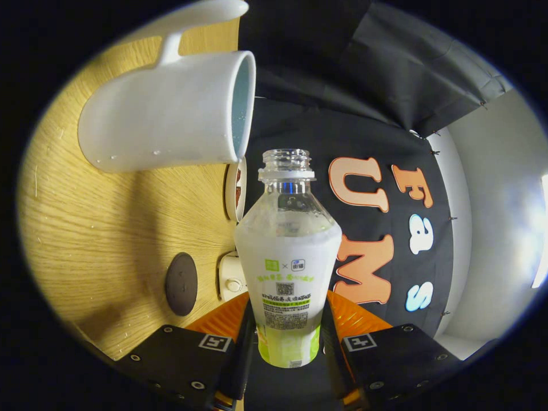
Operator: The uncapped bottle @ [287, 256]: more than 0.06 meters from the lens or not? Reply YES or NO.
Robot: YES
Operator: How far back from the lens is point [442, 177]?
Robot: It's about 0.926 meters away.
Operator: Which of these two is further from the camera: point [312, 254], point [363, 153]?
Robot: Point [363, 153] is further.
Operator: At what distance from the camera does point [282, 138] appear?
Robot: It's about 0.772 meters away.
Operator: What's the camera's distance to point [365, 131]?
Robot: The depth is 0.858 meters.
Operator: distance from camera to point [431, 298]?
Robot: The depth is 0.616 meters.
